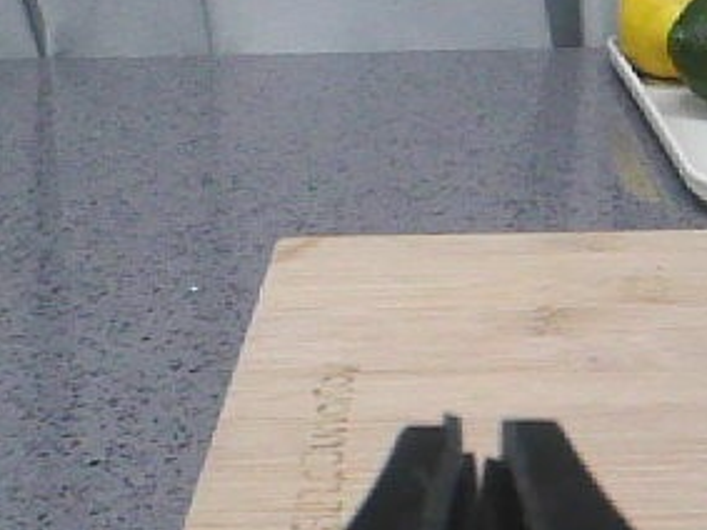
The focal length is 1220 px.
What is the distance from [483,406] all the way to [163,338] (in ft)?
0.385

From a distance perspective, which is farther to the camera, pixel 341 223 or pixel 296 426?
pixel 341 223

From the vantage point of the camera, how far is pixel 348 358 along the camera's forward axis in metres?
0.313

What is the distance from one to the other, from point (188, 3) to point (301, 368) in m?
0.413

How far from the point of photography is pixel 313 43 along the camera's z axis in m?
0.691

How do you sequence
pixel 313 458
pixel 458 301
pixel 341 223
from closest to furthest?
pixel 313 458
pixel 458 301
pixel 341 223

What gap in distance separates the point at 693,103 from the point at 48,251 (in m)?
0.297

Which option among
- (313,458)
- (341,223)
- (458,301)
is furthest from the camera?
(341,223)

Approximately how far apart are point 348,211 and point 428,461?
0.348 m

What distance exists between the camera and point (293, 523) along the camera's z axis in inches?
9.88

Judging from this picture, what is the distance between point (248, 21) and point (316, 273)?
35.7 cm

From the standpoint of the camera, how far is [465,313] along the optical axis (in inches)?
13.15

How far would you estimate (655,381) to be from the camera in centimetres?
29.5

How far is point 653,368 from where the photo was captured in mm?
300

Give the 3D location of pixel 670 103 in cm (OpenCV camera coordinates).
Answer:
(14.8, -7.5, 55.8)

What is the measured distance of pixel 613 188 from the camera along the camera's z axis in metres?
0.465

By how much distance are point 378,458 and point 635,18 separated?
37.9cm

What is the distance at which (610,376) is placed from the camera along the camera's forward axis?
11.71 inches

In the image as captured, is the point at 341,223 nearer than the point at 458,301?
No

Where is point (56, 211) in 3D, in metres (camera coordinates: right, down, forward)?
(-0.111, -0.021, 0.475)

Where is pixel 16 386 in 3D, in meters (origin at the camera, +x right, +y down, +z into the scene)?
(-0.090, 0.032, 0.346)

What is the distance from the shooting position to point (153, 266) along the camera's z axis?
418 millimetres

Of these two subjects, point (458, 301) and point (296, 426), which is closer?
point (296, 426)
